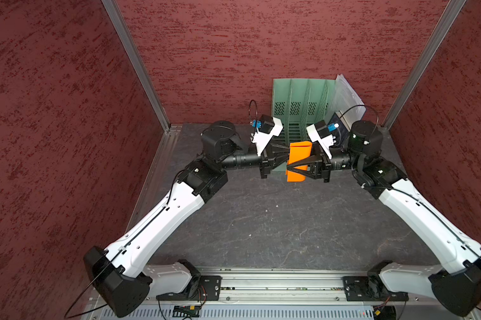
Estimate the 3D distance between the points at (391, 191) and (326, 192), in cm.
50.9
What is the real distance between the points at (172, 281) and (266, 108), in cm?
84.1
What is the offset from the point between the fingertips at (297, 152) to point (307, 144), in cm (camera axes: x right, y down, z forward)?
2.1, -2.1, -2.0
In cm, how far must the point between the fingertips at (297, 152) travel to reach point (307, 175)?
6.3
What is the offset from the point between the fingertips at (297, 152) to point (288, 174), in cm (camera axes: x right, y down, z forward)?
-2.2, 5.8, 2.3
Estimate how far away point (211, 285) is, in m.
0.755
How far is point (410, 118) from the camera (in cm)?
107.3
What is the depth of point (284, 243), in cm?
85.3
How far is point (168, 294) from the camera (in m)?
0.739
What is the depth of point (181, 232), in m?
0.874
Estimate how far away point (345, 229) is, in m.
0.890
